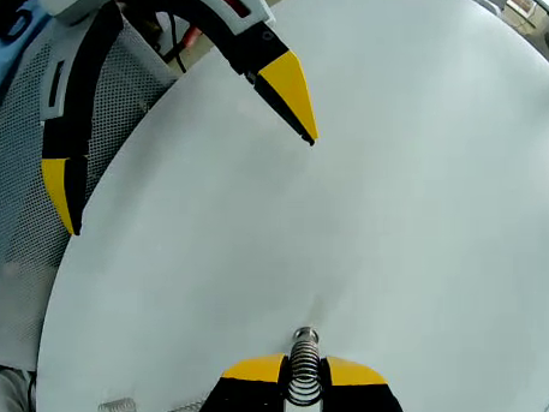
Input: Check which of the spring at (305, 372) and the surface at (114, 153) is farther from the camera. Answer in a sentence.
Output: The surface at (114, 153) lies farther out.
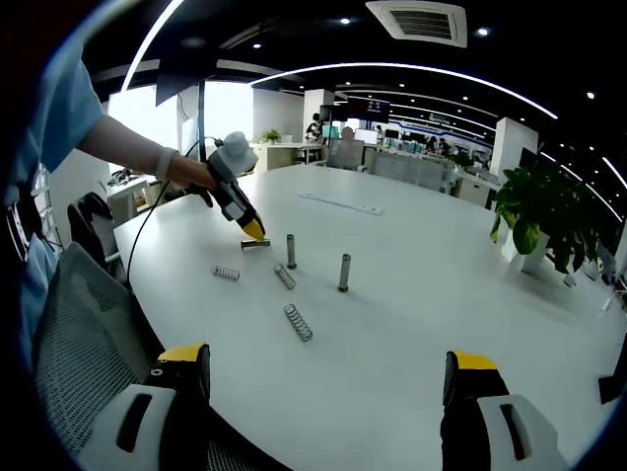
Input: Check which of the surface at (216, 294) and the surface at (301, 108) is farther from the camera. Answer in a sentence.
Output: The surface at (301, 108) lies farther out.
